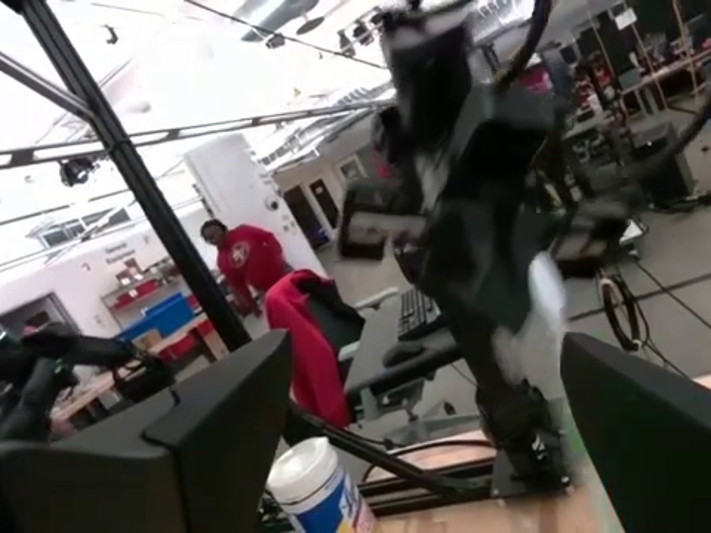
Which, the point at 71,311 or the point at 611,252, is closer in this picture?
the point at 611,252

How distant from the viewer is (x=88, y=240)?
5290mm

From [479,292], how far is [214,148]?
465.6 cm

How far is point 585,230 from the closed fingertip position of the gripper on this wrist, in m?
0.234

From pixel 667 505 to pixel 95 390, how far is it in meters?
3.609

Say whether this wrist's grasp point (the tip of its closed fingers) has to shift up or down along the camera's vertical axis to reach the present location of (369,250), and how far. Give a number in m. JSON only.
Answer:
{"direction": "up", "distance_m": 0.029}

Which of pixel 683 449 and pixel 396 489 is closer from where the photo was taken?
pixel 683 449

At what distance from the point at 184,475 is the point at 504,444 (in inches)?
29.33

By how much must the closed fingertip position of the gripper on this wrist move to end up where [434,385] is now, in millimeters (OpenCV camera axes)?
(425, 640, 2529)

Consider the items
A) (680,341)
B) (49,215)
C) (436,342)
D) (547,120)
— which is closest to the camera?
(547,120)

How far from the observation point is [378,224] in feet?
0.968

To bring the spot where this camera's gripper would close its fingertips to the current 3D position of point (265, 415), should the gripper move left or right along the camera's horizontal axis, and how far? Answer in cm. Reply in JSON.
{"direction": "left", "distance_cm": 3.3}

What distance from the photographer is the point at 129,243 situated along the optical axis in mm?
5418

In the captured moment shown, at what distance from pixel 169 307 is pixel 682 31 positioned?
5.260m

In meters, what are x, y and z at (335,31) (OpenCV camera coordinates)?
(-0.197, -2.409, 4.952)

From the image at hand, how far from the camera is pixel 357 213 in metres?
0.289

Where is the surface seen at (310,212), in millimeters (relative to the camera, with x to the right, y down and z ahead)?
(-483, -590, 5308)

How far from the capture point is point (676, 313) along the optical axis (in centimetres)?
241.4

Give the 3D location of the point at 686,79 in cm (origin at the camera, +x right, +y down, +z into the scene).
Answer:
(326.6, -184.8, 453.5)

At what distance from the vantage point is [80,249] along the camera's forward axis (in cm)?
525.4

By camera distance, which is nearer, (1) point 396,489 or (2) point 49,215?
(1) point 396,489

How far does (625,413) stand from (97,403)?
4.103m

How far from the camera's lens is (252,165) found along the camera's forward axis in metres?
4.692

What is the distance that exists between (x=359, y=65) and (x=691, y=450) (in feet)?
17.960

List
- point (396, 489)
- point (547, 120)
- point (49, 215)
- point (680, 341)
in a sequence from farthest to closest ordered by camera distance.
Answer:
point (49, 215), point (680, 341), point (396, 489), point (547, 120)

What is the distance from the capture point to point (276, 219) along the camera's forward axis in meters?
4.741

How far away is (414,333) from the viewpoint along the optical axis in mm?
1321
